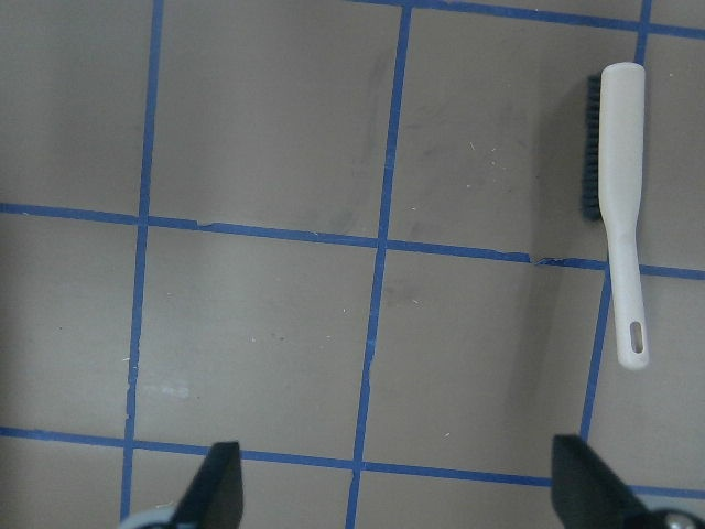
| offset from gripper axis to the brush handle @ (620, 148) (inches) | 8.8 to the right / 5.2 up |
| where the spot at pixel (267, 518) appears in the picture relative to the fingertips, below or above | below |
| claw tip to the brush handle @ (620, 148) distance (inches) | 16.1 |
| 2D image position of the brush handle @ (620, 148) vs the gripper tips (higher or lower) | higher |
